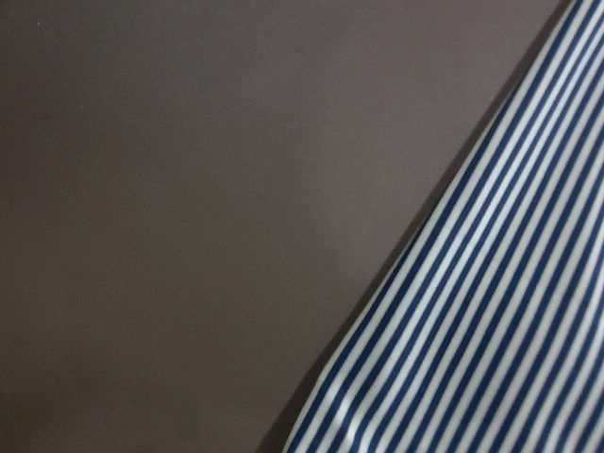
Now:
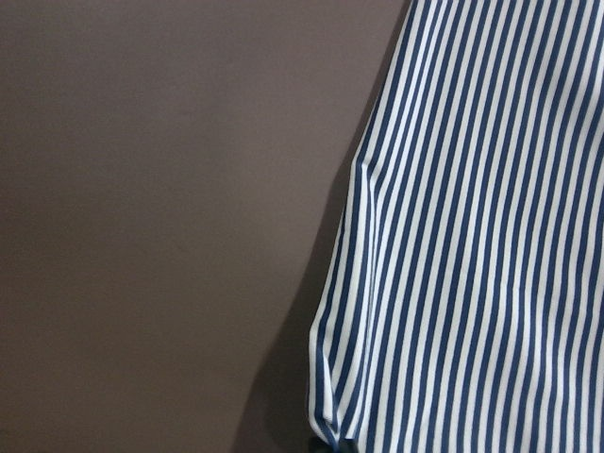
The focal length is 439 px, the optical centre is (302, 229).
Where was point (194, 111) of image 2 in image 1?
[309, 51]
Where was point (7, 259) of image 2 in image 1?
[72, 156]
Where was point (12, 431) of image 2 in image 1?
[31, 339]
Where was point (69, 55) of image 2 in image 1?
out of view
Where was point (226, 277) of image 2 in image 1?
[300, 237]
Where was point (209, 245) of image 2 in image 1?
[289, 198]
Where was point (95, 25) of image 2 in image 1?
out of view
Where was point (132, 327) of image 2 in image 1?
[186, 263]
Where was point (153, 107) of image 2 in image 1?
[266, 35]
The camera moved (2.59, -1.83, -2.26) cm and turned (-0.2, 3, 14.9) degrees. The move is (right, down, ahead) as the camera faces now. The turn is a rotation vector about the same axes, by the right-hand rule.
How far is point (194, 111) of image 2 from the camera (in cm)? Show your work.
Same point in image 1: (309, 51)
Lens distortion: small
Without the rotation = (309, 51) rotated by (0.2, -3, -14.9) degrees = (240, 56)
Shift in y = 56 - 111 = -55 px
Pixels from centre = 56 - 229 = -173 px
Depth = (focal length × move down - pixels from centre × move ahead) / shift = (439 × (-1.83) - (-173) × (-2.26)) / (-55) = (-803.37 - 390.98) / (-55) = -1194.35 / (-55) = 21.7 cm
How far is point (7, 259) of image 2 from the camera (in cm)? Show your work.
Same point in image 1: (72, 156)
Lens distortion: small
Without the rotation = (72, 156) rotated by (0.2, -3, -14.9) degrees = (30, 219)
Shift in y = 219 - 259 = -40 px
Pixels from centre = 219 - 229 = -10 px
Depth = (focal length × move down - pixels from centre × move ahead) / shift = (439 × (-1.83) - (-10) × (-2.26)) / (-40) = (-803.37 - 22.6) / (-40) = -825.97 / (-40) = 20.6 cm
